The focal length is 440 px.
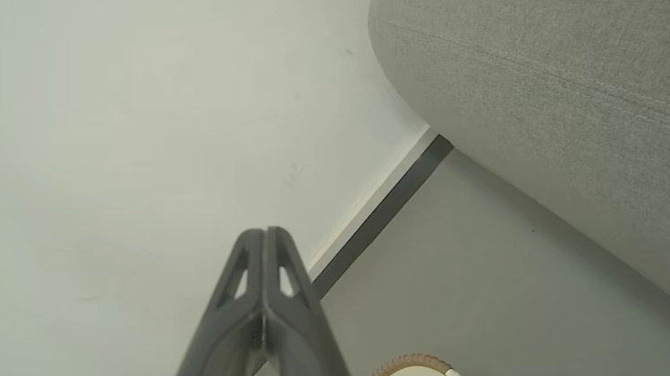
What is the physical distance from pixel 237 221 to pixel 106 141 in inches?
8.65

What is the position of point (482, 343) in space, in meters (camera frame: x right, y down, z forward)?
(0.175, 0.187, 0.546)

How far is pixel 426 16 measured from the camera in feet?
1.273

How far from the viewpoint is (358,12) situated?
58.2 centimetres

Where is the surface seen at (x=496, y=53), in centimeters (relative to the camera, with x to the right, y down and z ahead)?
(10.7, -9.0, 30.9)

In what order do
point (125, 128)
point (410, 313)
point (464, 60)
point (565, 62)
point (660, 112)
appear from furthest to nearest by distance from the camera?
1. point (410, 313)
2. point (125, 128)
3. point (464, 60)
4. point (565, 62)
5. point (660, 112)

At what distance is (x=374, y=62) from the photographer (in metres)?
0.617

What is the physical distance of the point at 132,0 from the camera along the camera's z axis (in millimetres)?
496

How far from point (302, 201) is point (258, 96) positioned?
0.591 ft

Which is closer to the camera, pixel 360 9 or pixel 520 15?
pixel 520 15

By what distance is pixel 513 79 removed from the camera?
0.986 ft

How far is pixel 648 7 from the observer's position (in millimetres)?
219

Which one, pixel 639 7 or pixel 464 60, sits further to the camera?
pixel 464 60

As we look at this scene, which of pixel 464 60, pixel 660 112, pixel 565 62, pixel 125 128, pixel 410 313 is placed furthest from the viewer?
pixel 410 313

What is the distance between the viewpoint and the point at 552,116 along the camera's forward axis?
0.276m

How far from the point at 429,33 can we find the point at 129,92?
0.374 meters

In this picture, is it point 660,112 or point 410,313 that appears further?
point 410,313

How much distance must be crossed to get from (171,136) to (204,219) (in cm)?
13.9

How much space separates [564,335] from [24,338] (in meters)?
0.757

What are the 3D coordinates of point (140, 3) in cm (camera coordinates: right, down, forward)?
(-23.0, -22.1, 50.0)

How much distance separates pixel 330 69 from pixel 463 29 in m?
0.285

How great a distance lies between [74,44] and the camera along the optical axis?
0.495 meters

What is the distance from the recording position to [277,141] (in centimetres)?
62.7
